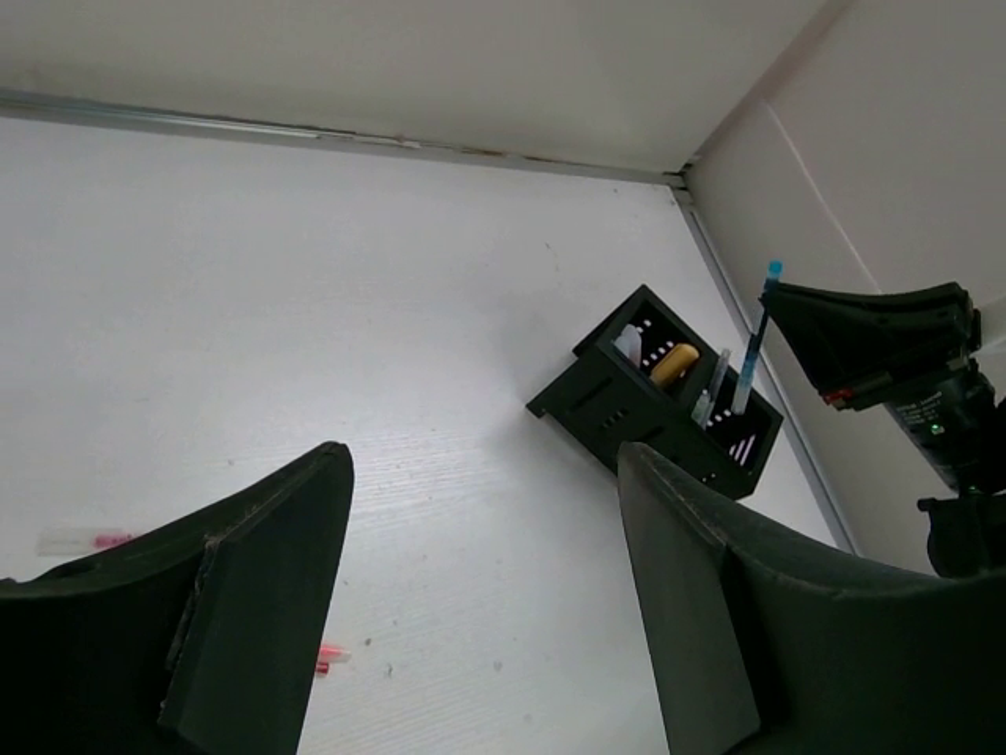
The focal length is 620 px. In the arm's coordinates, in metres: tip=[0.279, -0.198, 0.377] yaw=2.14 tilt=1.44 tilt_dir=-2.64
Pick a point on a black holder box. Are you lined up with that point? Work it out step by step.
Black holder box: at (605, 400)
Spot straight below the gripper: (281, 646)
Error right in the image ≈ 0.231 m
Error up in the image ≈ 0.205 m
Image right, in the arm's axes = (cos(yaw), sin(yaw)) = (cos(2.14), sin(2.14)) = (-0.539, 0.842)
Image up, in the arm's axes = (-sin(yaw), cos(yaw)) = (-0.842, -0.539)
Move = error right · image right + error up · image up = 0.231 · (-0.539, 0.842) + 0.205 · (-0.842, -0.539) = (-0.297, 0.084) m
Target = tip + move = (0.279, -0.198) + (-0.297, 0.084) = (-0.018, -0.114) m
Length of the move = √((-0.297)² + 0.084²) = 0.309 m
Lined up (within 0.02 m)? 0.309 ≥ 0.02, so no
